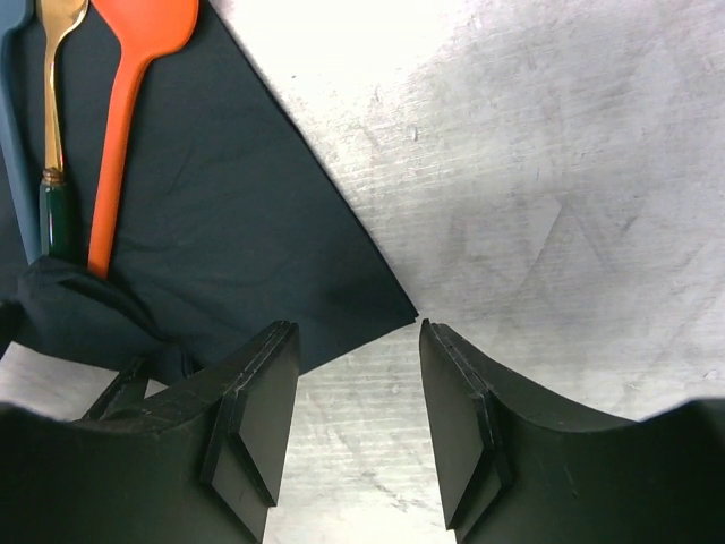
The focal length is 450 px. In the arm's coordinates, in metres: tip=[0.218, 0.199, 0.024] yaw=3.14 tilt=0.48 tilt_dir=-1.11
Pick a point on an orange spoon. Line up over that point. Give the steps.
Orange spoon: pixel (152, 28)
Where the gripper would land: (364, 297)
Error right in the picture ≈ -0.066 m
Error up in the picture ≈ 0.090 m
Picture right, in the arm's axes = (cos(yaw), sin(yaw)) = (cos(3.14), sin(3.14)) = (-1.000, 0.002)
Picture up, in the arm's axes = (-sin(yaw), cos(yaw)) = (-0.002, -1.000)
Move = error right × picture right + error up × picture up = -0.066 × (-1.000, 0.002) + 0.090 × (-0.002, -1.000) = (0.066, -0.090) m
Target = tip + move = (0.218, 0.199) + (0.066, -0.090) = (0.284, 0.109) m
Distance to move = √(0.066² + (-0.090)²) = 0.112 m
Lined up before moving (within 0.02 m)? 0.112 ≥ 0.02, so no
